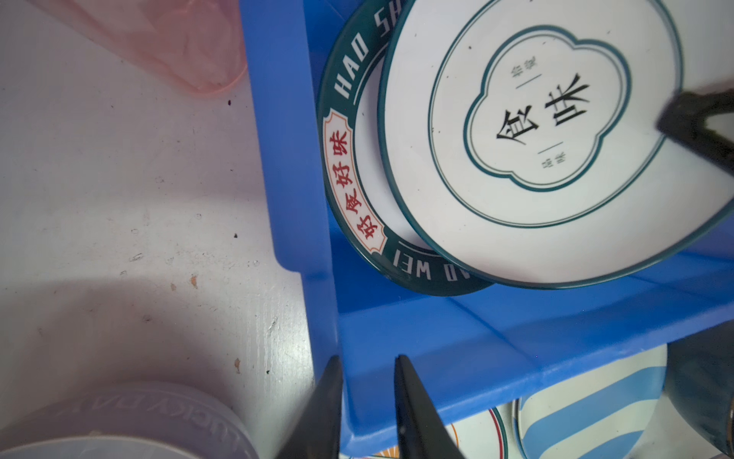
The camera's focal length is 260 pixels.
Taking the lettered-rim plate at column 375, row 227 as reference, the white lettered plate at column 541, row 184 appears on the right side in the photo.
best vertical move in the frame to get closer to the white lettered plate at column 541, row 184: up
